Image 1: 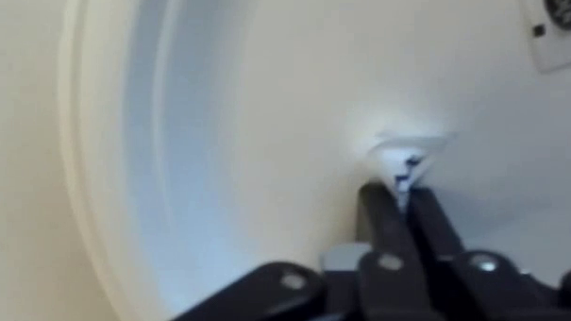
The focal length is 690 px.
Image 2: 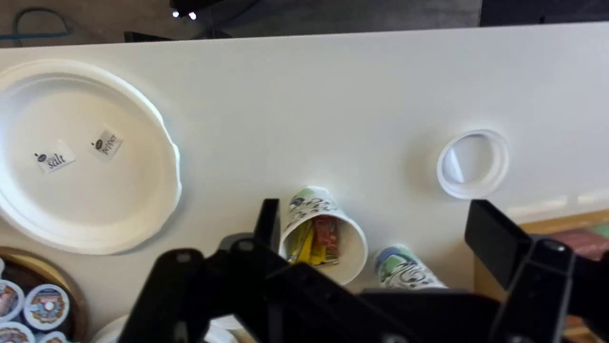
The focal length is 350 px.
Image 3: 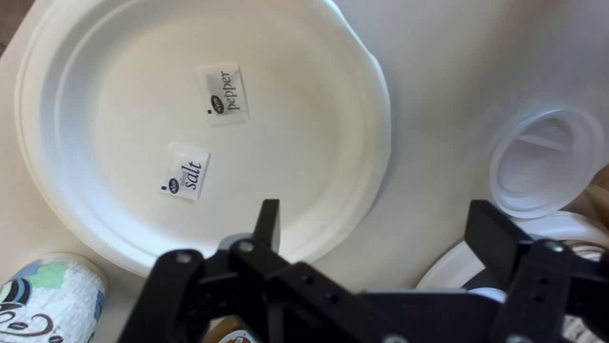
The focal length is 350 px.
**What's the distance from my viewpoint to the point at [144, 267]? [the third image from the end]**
It's 16.4 cm away.

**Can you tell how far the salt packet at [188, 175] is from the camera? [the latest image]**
24.4 cm or so.

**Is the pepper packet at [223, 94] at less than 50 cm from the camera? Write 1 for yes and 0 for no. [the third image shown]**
1

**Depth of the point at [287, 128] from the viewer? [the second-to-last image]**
The point at [287, 128] sits about 41.5 cm away.

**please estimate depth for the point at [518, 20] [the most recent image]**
Maybe 23.4 cm.

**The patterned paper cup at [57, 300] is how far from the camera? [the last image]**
The patterned paper cup at [57, 300] sits about 21.8 cm away.

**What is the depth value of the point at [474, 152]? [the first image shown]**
Estimated at 16.7 cm.

